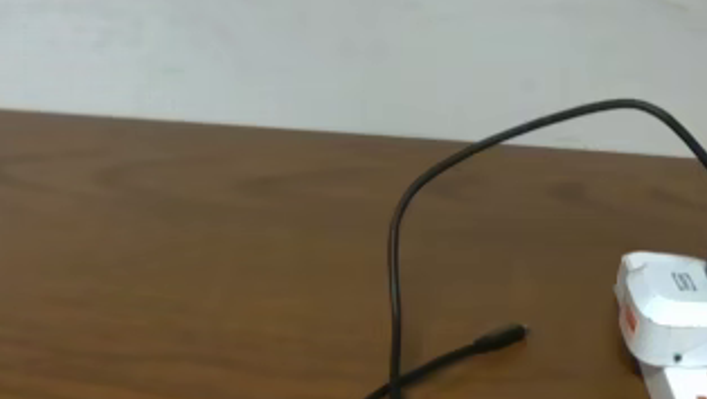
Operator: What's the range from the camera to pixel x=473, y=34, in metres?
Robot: I'd say 0.579 m.
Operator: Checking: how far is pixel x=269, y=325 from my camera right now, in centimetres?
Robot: It's about 40.3 cm away.
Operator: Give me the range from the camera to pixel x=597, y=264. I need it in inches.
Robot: About 17.7 in.
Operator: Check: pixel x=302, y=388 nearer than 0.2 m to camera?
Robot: Nope
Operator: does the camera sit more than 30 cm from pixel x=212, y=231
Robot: Yep
